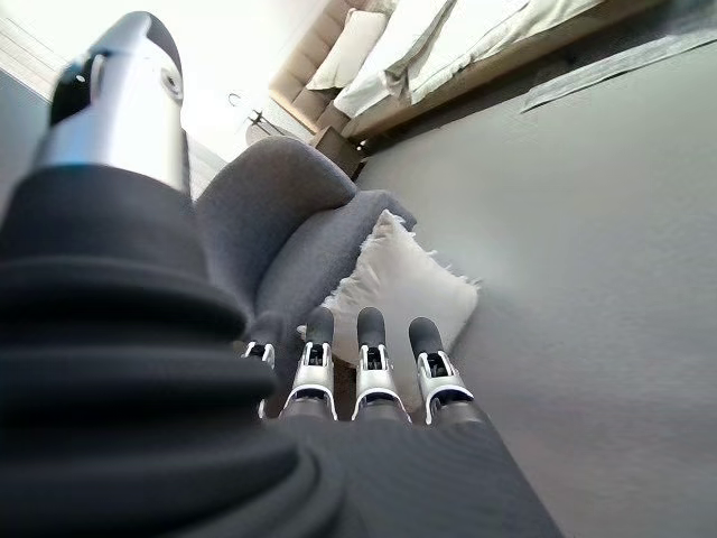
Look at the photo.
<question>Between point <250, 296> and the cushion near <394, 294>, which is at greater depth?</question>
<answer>point <250, 296></answer>
